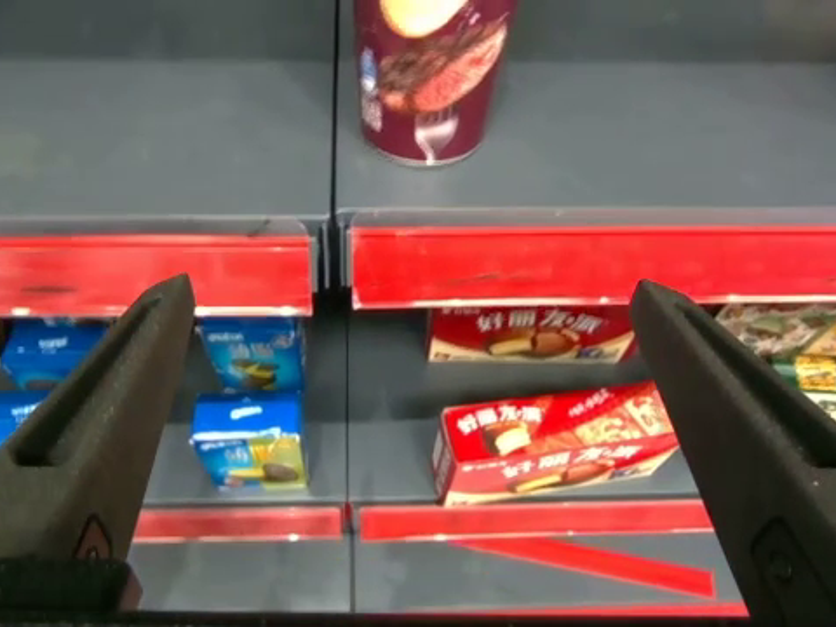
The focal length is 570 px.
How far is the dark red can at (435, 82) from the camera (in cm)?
28.9
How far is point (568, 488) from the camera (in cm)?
63.3
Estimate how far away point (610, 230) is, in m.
0.299
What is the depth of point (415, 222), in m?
0.299
